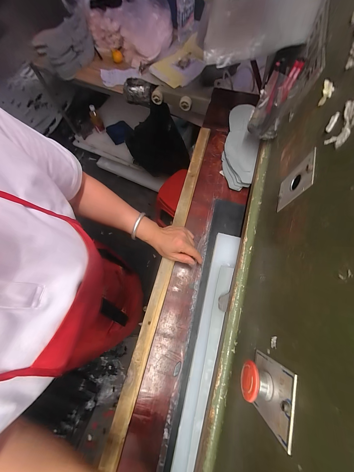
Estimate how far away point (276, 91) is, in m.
0.371
